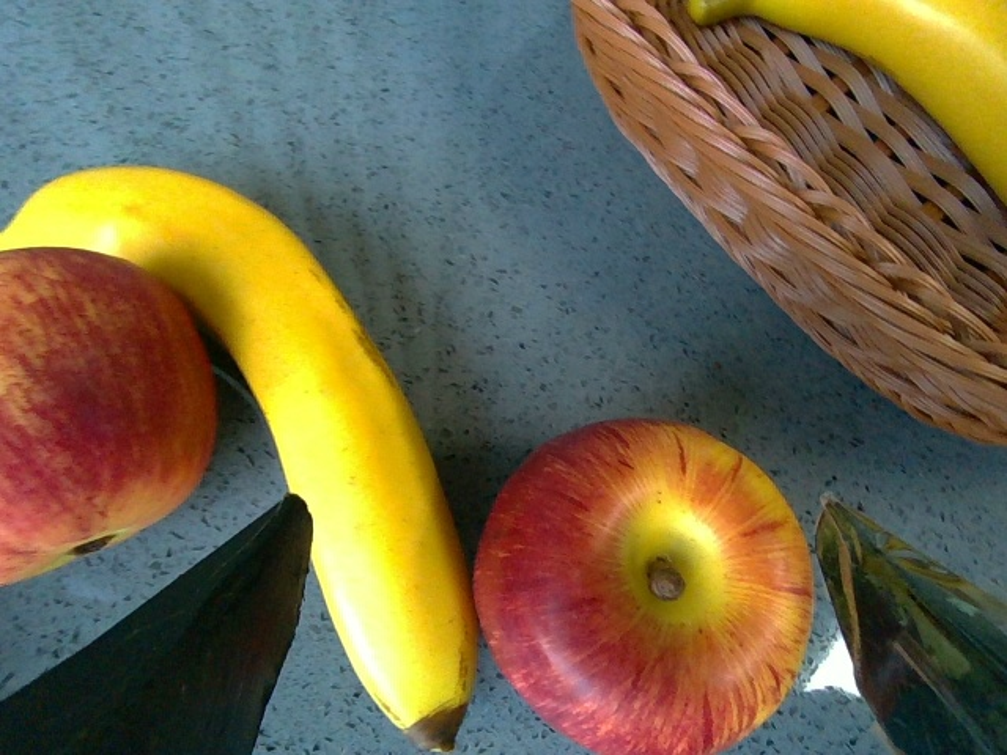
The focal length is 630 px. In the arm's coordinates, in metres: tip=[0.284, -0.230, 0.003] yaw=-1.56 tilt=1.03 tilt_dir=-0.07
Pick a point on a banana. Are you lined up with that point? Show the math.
Banana: pixel (389, 565)
Where the gripper would land if lowered vertically: (527, 555)
Offset right in the image ≈ -0.027 m
Offset up in the image ≈ 0.003 m
Image right, in the arm's axes = (cos(yaw), sin(yaw)) = (cos(-1.56), sin(-1.56)) = (0.011, -1.000)
Image up, in the arm's axes = (-sin(yaw), cos(yaw)) = (1.000, 0.011)
Move = offset right · image right + offset up · image up = -0.027 · (0.011, -1.000) + 0.003 · (1.000, 0.011) = (0.003, 0.027) m
Goal = tip + move = (0.284, -0.230) + (0.003, 0.027) = (0.287, -0.203) m
Length of the move = √(0.003² + 0.027²) = 0.027 m
Lined up (within 0.02 m)? 0.027 ≥ 0.02, so no
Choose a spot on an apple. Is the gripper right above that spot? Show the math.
Apple: pixel (645, 590)
Where the gripper would land if lowered vertically: (527, 555)
Offset right in the image ≈ 0.025 m
Offset up in the image ≈ -0.005 m
Image right, in the arm's axes = (cos(yaw), sin(yaw)) = (cos(-1.56), sin(-1.56)) = (0.011, -1.000)
Image up, in the arm's axes = (-sin(yaw), cos(yaw)) = (1.000, 0.011)
Move = offset right · image right + offset up · image up = 0.025 · (0.011, -1.000) + (-0.005) · (1.000, 0.011) = (-0.005, -0.025) m
Goal = tip + move = (0.284, -0.230) + (-0.005, -0.025) = (0.279, -0.255) m
Length of the move = √((-0.005)² + (-0.025)²) = 0.025 m
Lined up (within 0.02 m)? 0.025 ≥ 0.02, so no
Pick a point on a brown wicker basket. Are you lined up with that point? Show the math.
Brown wicker basket: pixel (889, 252)
Where the gripper would land if lowered vertically: (527, 555)
Offset right in the image ≈ 0.091 m
Offset up in the image ≈ 0.078 m
Image right, in the arm's axes = (cos(yaw), sin(yaw)) = (cos(-1.56), sin(-1.56)) = (0.011, -1.000)
Image up, in the arm's axes = (-sin(yaw), cos(yaw)) = (1.000, 0.011)
Move = offset right · image right + offset up · image up = 0.091 · (0.011, -1.000) + 0.078 · (1.000, 0.011) = (0.079, -0.090) m
Goal = tip + move = (0.284, -0.230) + (0.079, -0.090) = (0.363, -0.320) m
Length of the move = √(0.079² + (-0.090)²) = 0.120 m
Lined up (within 0.02 m)? 0.120 ≥ 0.02, so no
